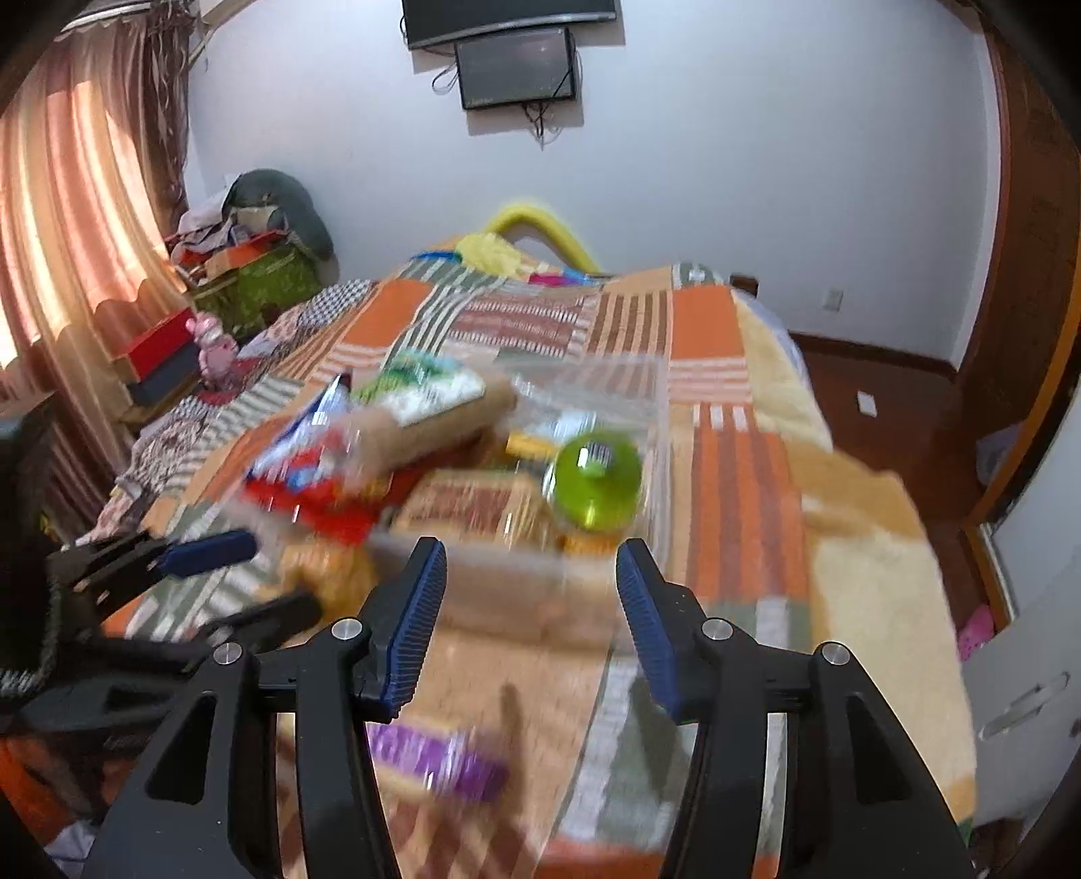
The jelly cup is approximately 4.5 cm in width.
The range from the camera to the jelly cup is 18.9 cm.
